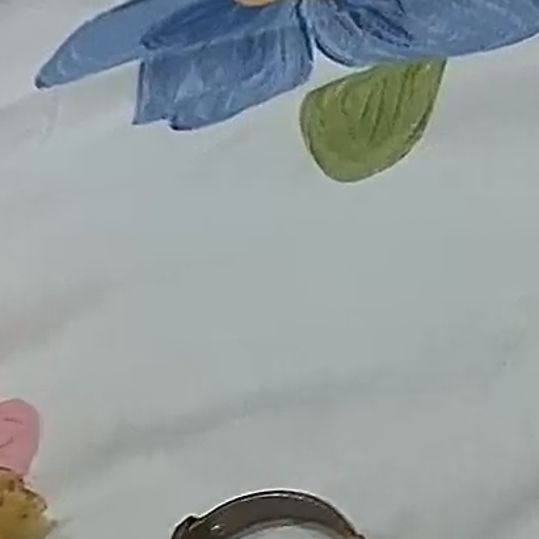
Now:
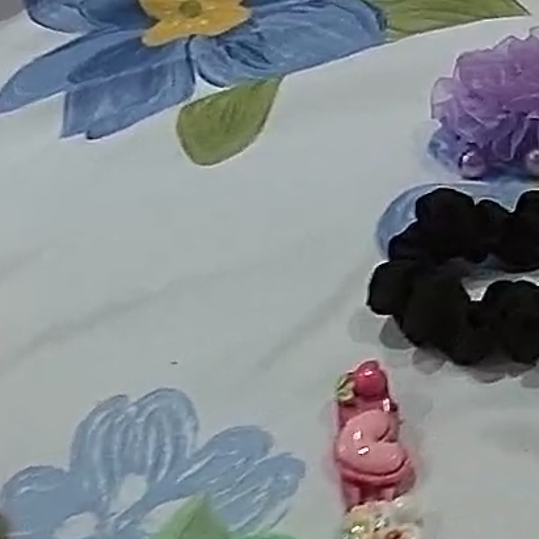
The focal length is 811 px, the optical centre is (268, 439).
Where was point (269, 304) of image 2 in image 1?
[476, 437]
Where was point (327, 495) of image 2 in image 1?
out of view
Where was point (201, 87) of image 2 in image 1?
[322, 65]
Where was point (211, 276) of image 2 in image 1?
[378, 371]
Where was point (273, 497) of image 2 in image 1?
out of view
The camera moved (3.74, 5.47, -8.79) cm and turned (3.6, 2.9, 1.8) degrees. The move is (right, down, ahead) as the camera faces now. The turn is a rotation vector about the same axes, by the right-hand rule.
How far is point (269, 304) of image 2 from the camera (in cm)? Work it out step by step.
In image 1: (476, 437)
Lens distortion: small
With the camera's turn undone = (476, 437) rotated by (-3.6, -2.9, -1.8) degrees = (434, 482)
Parallax in y = 482 − 304 = 178 px
Pixels from centre = 482 − 439 = 43 px
Depth = (focal length × move down − pixels from centre × move ahead) / parallax = (811 × 5.47 − 43 × (-8.79)) / 178 = (4436.17 − (-377.97)) / 178 = 4814.14 / 178 = 27.0 cm
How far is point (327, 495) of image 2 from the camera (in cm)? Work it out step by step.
In image 1: out of view, so can't triangulate
Depth by eye ≈ 21.3 cm
